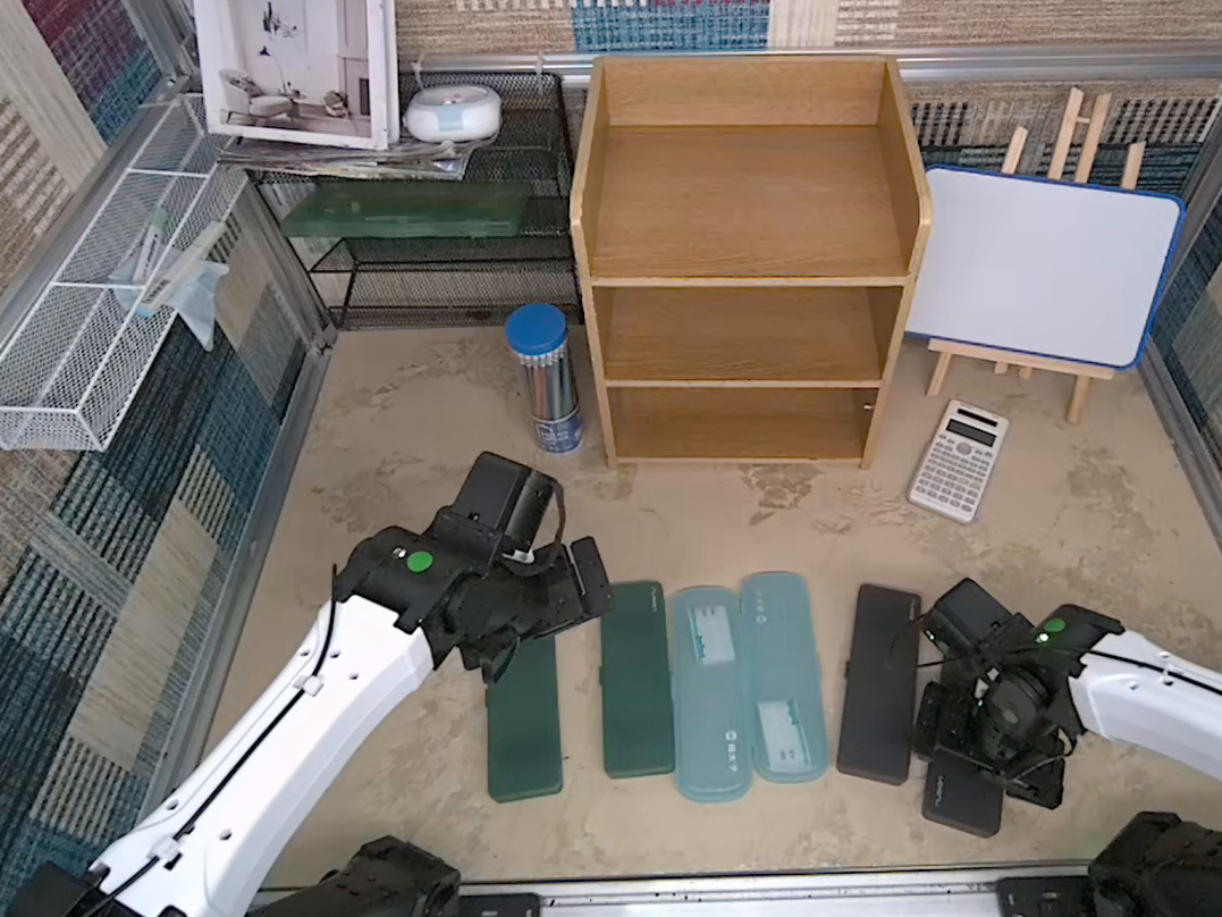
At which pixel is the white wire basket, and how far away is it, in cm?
(57, 384), 70.9 cm
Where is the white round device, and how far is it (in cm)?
(435, 114), 87.8 cm
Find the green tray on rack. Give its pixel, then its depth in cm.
(334, 209), 100.8 cm
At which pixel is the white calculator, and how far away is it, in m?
(955, 473), 1.042 m
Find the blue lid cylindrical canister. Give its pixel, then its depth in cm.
(537, 334), 93.8 cm
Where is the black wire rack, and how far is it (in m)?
(503, 238), 0.959 m
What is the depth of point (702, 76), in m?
0.930
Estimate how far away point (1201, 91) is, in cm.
101.3
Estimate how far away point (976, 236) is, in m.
1.009
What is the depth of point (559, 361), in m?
0.961
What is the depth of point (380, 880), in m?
0.632
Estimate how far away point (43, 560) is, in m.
0.749
